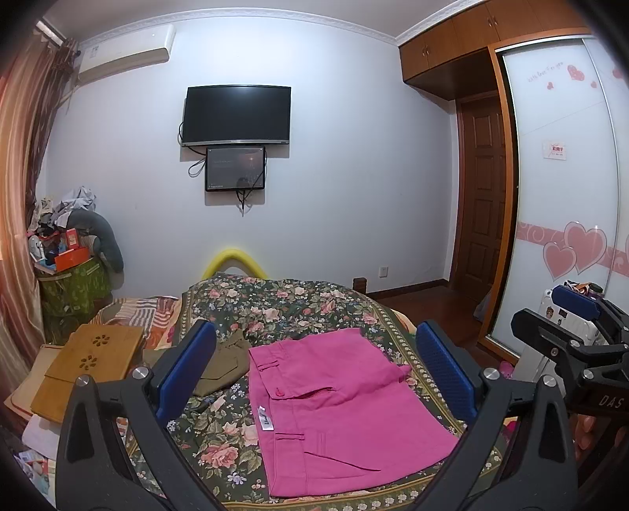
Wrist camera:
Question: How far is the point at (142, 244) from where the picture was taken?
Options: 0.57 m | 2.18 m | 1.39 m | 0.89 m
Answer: 1.39 m

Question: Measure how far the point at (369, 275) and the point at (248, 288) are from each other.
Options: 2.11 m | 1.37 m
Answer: 1.37 m

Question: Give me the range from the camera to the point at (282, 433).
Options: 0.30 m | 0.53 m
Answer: 0.30 m

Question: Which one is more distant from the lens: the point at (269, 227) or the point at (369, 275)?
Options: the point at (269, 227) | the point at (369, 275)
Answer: the point at (369, 275)

